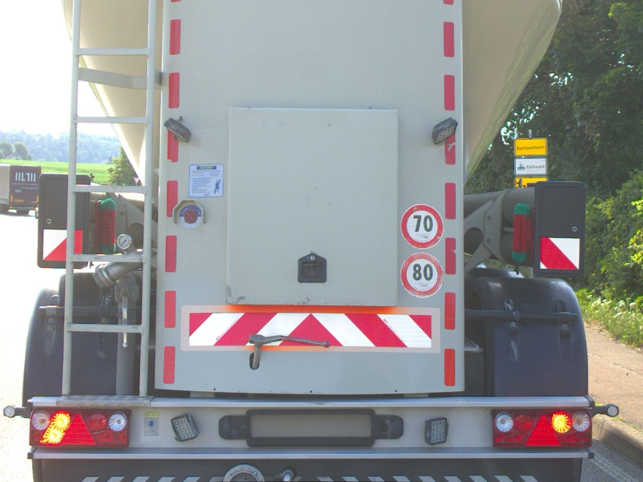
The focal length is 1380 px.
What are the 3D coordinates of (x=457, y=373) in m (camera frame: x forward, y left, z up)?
(5.92, -0.58, -0.57)

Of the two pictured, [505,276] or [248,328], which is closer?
[248,328]

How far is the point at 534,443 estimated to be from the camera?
5.84 meters

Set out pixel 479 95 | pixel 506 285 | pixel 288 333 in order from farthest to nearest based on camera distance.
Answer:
pixel 506 285 → pixel 479 95 → pixel 288 333

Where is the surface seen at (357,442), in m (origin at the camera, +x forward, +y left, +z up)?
(5.88, -0.15, -0.85)

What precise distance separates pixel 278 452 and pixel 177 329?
2.23ft

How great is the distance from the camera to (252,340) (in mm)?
5868

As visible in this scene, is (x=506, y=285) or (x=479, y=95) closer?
(x=479, y=95)

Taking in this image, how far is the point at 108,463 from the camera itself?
5.83 metres

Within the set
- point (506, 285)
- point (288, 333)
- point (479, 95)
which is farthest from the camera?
point (506, 285)

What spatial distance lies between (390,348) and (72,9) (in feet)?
7.54

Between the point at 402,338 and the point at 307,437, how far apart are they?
1.91ft

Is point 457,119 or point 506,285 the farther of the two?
point 506,285

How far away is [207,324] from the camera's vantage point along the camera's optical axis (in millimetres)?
5871

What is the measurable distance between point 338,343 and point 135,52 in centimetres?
176

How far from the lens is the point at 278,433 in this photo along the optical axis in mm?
5855

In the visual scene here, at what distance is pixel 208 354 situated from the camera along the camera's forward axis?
19.2ft

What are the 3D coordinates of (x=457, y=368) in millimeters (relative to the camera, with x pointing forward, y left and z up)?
(5918, -582, -546)

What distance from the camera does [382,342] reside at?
5881 millimetres

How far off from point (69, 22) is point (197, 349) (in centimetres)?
178

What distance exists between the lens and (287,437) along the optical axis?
5.86 metres

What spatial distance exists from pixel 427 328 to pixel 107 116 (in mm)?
1894

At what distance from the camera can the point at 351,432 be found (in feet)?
19.5
